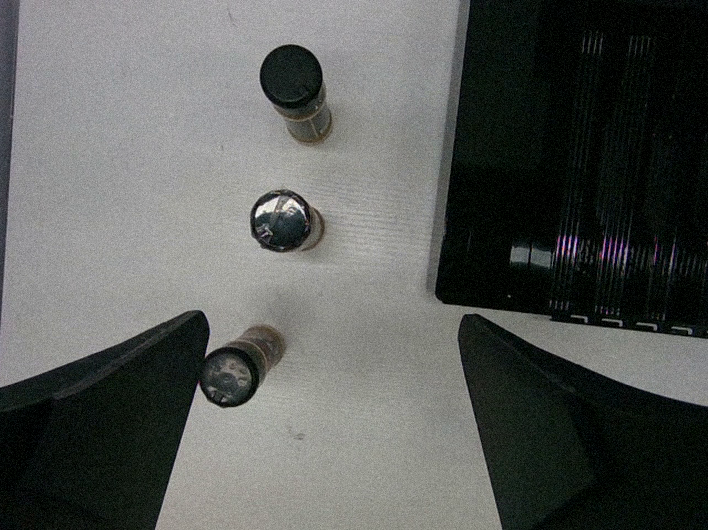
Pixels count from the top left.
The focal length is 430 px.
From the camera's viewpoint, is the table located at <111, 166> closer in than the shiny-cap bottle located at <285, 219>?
no
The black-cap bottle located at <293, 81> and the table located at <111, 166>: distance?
around 21.3 cm
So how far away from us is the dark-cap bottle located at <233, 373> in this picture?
around 28.3 cm
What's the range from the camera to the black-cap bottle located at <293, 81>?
around 27.8 cm
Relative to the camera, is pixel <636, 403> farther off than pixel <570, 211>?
no
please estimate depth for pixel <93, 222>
around 38.9 cm
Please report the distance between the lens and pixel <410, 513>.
around 38.9 cm
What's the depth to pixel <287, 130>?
around 38.4 cm
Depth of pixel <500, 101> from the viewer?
around 35.9 cm
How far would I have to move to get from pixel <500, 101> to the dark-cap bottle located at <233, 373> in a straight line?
around 29.8 cm
